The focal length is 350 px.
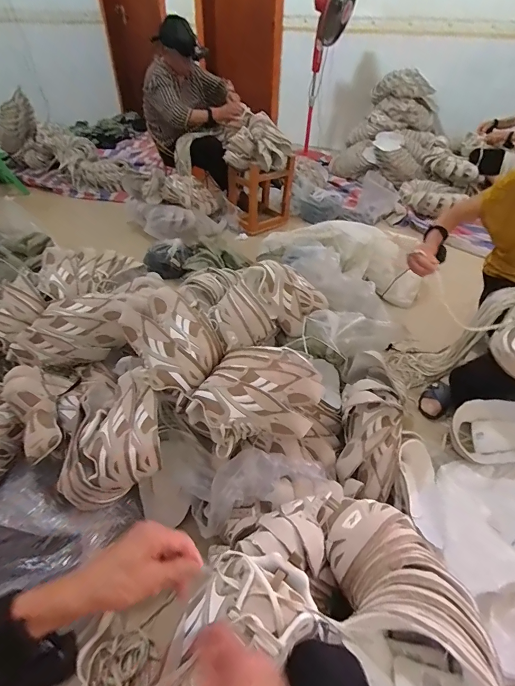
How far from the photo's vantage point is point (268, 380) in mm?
782

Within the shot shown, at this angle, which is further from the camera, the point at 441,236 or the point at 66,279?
the point at 66,279

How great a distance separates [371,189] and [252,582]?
2419mm

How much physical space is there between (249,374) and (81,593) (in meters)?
0.501

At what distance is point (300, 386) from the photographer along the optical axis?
791 mm

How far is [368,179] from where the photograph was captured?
2287 millimetres

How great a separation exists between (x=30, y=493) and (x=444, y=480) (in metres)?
1.013

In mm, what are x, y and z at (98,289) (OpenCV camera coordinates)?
(-540, -180, 1182)

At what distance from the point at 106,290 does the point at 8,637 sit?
1.060 metres

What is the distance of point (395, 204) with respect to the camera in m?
2.291

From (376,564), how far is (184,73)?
9.224 ft

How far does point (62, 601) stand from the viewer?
0.308 metres

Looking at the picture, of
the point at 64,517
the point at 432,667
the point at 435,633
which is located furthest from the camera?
the point at 64,517

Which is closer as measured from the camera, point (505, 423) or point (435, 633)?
point (435, 633)

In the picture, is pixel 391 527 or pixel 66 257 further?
pixel 66 257

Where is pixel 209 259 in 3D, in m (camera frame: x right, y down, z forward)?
(-0.231, -0.400, 1.668)

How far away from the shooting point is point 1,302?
1.027m

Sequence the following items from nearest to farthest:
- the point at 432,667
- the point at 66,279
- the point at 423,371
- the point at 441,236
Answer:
the point at 432,667 < the point at 441,236 < the point at 66,279 < the point at 423,371

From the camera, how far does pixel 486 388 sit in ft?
3.356

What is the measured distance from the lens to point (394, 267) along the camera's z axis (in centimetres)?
159.0

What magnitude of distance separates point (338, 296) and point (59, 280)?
967 mm

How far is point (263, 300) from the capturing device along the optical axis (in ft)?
3.511

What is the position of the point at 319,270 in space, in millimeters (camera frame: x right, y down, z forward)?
(262, -304, 1470)
